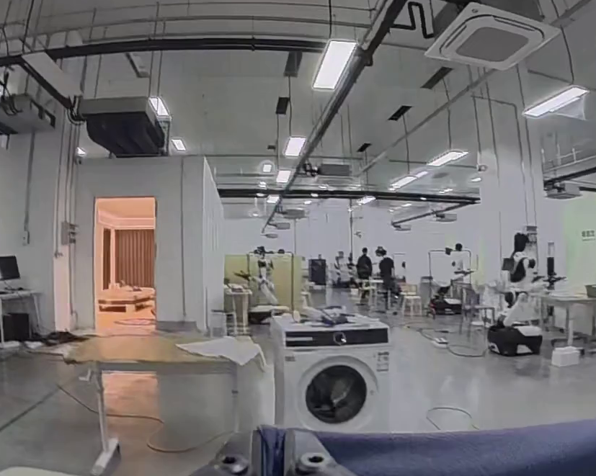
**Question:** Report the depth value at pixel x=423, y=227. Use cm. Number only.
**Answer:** 899

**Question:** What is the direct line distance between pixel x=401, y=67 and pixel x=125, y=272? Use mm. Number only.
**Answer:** 6879

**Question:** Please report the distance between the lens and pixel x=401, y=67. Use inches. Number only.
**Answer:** 315

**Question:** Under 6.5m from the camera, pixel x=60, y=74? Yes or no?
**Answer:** Yes

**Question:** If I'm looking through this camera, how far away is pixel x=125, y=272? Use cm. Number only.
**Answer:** 695

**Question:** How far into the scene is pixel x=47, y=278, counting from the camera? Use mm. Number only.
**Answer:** 5694

